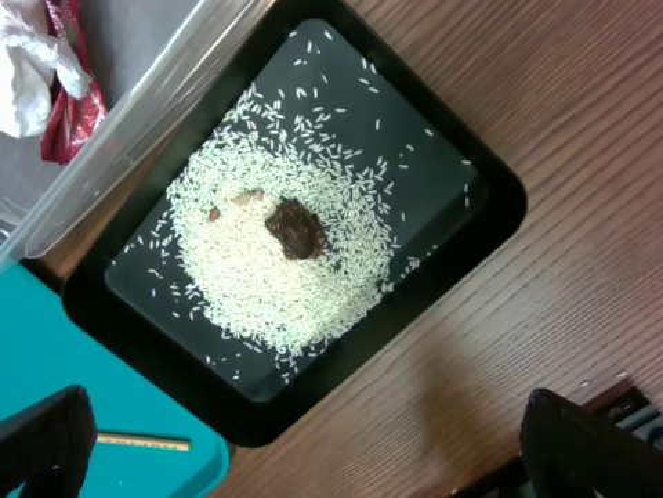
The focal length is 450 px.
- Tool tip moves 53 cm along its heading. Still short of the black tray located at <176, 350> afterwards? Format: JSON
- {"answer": false}
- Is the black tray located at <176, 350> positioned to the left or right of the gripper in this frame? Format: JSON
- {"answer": "left"}
